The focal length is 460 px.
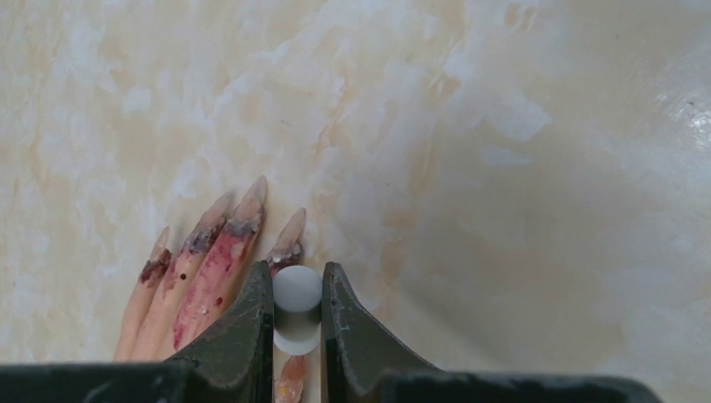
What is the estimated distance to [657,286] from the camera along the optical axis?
125mm

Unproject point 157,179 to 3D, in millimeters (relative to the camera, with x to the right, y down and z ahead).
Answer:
(-99, -11, 224)

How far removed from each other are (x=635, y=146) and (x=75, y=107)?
27.8 centimetres

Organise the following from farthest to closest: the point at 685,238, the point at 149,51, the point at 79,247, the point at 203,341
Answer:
the point at 79,247 → the point at 149,51 → the point at 685,238 → the point at 203,341

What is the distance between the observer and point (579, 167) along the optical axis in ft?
0.44

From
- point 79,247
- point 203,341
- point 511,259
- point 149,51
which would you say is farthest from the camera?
point 79,247

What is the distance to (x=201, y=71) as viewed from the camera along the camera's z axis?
0.21 m

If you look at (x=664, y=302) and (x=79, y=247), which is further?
(x=79, y=247)

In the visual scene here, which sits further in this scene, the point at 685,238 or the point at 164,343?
the point at 164,343

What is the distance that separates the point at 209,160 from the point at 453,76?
0.11m

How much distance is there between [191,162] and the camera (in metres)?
0.21

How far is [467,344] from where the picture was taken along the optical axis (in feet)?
0.49

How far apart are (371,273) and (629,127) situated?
3.51 inches

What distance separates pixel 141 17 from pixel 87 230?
123 mm

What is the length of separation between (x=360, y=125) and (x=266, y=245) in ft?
0.20

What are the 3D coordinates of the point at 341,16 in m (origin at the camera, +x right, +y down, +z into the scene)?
(-0.006, -0.069, 0.173)

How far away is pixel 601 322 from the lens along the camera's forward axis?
0.430ft

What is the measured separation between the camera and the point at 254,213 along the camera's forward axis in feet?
0.60

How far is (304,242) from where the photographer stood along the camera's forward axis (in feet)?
0.59

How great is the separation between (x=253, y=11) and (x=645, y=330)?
178 millimetres

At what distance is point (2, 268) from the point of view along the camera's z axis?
0.31 meters

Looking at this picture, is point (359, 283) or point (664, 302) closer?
point (664, 302)

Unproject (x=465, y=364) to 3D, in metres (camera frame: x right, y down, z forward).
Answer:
(0.034, 0.052, 0.149)
